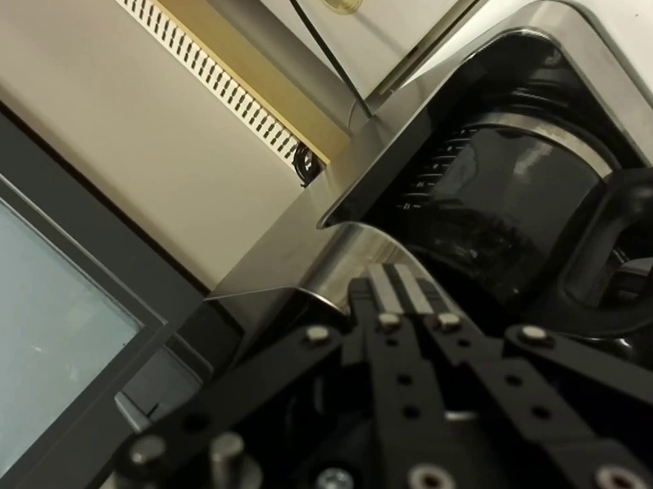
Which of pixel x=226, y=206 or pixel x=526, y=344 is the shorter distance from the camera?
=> Pixel x=526, y=344.
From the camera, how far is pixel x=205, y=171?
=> Approximately 0.625 meters.
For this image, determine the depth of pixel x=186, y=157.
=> Approximately 0.619 meters.
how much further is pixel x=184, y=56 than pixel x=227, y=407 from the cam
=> Approximately 0.566 meters.
